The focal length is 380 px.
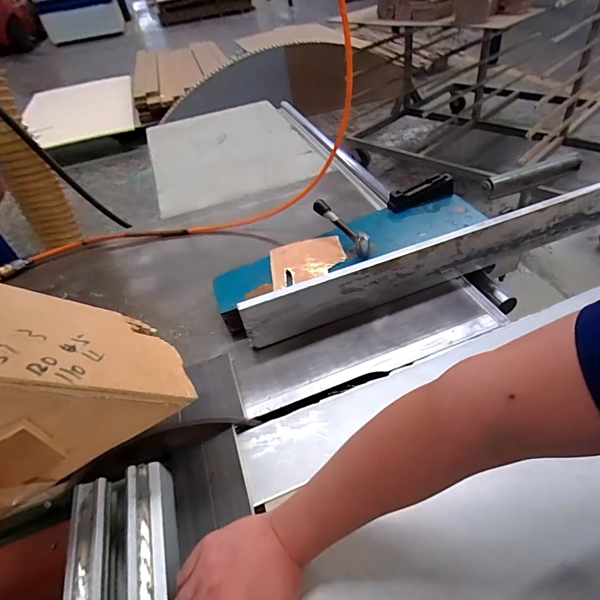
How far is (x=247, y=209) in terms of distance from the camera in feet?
3.16

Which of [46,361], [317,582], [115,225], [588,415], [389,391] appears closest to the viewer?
[588,415]

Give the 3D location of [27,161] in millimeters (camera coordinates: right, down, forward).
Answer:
(-781, -397, 1162)

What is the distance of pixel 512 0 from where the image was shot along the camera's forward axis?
2.12m

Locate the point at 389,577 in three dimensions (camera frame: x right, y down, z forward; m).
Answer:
(0.091, 0.279, 0.365)

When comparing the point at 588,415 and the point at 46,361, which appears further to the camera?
the point at 46,361

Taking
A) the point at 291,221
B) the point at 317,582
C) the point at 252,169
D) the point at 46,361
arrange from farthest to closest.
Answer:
the point at 252,169 > the point at 291,221 > the point at 317,582 > the point at 46,361

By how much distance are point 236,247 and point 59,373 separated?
1.855 ft

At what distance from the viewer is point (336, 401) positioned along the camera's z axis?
0.52 meters

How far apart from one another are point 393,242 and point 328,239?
12.2 centimetres

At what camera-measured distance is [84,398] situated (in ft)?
1.08

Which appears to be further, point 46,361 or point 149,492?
point 149,492

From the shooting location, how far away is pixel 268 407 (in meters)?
0.54

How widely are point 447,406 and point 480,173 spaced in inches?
93.19

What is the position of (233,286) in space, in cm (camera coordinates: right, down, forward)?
(-11.1, -2.2, 65.8)

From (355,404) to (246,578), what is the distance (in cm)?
24.7

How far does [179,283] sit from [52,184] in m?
0.75

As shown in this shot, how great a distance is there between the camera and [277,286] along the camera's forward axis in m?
0.63

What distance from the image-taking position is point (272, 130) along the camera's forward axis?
4.537 ft

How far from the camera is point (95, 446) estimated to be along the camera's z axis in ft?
1.19

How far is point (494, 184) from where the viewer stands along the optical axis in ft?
3.04

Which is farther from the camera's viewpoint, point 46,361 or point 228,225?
point 228,225

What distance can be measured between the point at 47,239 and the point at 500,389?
138.5cm
